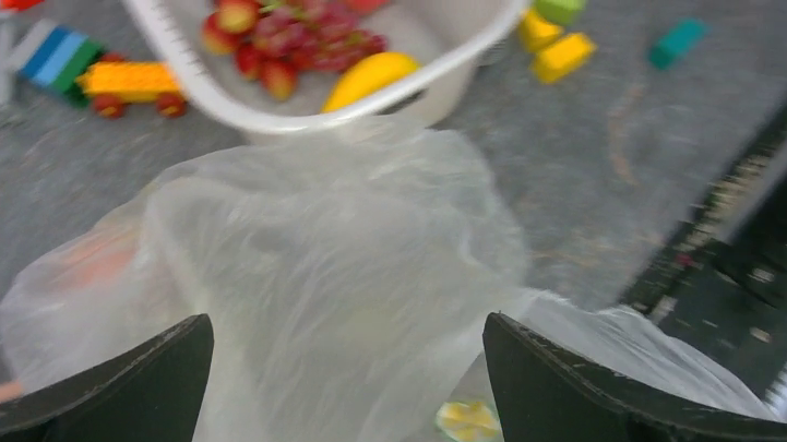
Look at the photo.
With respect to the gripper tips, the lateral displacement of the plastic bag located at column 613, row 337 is 23.3 cm to the right.
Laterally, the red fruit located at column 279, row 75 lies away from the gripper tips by 6.8 cm to the left.
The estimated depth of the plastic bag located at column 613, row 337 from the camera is 41.6 cm.
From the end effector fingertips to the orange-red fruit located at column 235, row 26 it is 36.6 cm.
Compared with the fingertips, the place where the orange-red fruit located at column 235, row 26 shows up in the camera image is higher.
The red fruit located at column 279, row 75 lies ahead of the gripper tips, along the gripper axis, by 35.0 cm.
